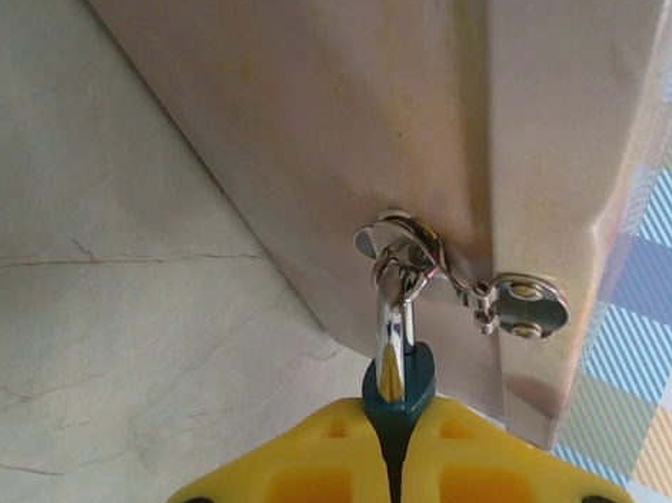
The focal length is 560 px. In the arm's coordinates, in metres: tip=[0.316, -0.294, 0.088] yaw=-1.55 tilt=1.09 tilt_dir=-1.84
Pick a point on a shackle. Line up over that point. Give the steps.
Shackle: at (391, 307)
Where the gripper would land: (113, 293)
Gap right in the image ≈ 0.006 m
Gap up in the image ≈ 0.023 m, after correcting for the viewing angle (in raw pixels, the point is below the landing spot)
Image right, in the arm's axes = (cos(yaw), sin(yaw)) = (cos(-1.55), sin(-1.55)) = (0.021, -1.000)
Image up, in the arm's axes = (-sin(yaw), cos(yaw)) = (1.000, 0.021)
Move = gap right · image right + gap up · image up = 0.006 · (0.021, -1.000) + 0.023 · (1.000, 0.021) = (0.023, -0.006) m
Target = tip + move = (0.316, -0.294) + (0.023, -0.006) = (0.339, -0.300) m
Length of the move = √(0.023² + (-0.006)²) = 0.024 m
Already lined up (within 0.02 m)? 0.024 ≥ 0.02, so no
